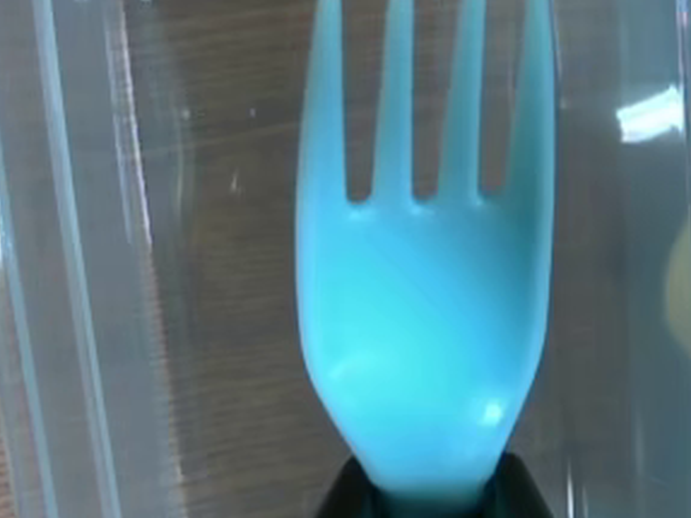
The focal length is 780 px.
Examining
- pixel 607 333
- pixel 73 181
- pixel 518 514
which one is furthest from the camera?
pixel 607 333

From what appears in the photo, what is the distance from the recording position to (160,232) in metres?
0.21

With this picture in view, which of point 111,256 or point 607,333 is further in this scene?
point 607,333

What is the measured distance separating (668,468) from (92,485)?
171 mm

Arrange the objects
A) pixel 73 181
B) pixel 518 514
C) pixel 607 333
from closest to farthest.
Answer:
1. pixel 518 514
2. pixel 73 181
3. pixel 607 333

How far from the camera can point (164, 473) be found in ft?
0.73

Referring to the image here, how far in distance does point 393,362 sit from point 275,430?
152 mm

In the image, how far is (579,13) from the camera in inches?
8.50

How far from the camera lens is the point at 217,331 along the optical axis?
219mm

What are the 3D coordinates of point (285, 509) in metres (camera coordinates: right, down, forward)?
(-0.016, 0.071, 0.230)

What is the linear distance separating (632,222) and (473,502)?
169 mm

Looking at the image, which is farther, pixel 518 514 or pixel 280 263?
pixel 280 263

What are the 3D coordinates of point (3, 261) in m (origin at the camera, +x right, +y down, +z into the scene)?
(-0.086, 0.000, 0.210)

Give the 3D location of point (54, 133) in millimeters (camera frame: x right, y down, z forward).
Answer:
(-73, -32, 207)

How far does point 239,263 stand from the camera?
217 millimetres

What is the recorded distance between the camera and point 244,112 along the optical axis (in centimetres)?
21.1

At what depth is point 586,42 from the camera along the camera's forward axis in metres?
0.22

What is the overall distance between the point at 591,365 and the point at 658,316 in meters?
0.03

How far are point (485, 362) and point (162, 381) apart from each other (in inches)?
6.12

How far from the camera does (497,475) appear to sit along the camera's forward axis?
0.08 metres

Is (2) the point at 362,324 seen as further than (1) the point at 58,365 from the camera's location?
No

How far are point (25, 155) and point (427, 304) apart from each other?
0.16 meters

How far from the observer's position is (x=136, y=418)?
8.67 inches
